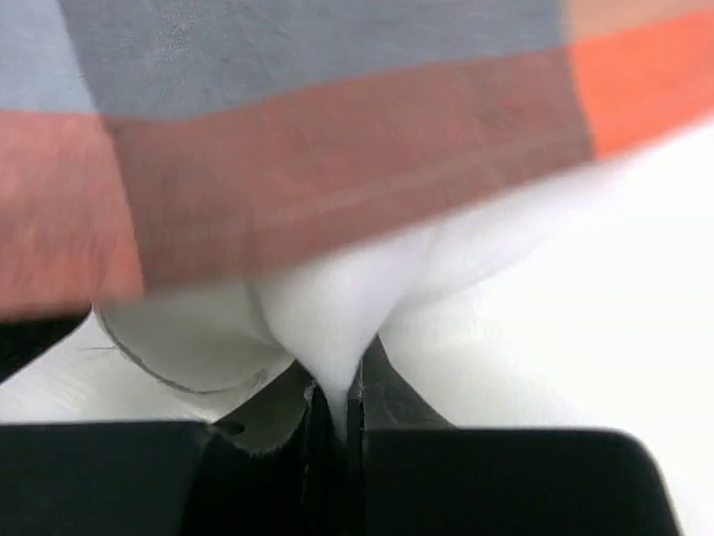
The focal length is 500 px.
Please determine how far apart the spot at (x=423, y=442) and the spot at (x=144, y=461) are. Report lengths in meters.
0.019 m.
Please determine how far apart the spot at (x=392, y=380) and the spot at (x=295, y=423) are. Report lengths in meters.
0.027 m.
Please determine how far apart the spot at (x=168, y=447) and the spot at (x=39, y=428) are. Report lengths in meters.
0.010 m.
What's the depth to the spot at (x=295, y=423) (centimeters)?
7.8 cm.
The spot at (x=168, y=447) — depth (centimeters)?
3.3 cm.
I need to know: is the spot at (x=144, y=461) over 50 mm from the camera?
Nope.
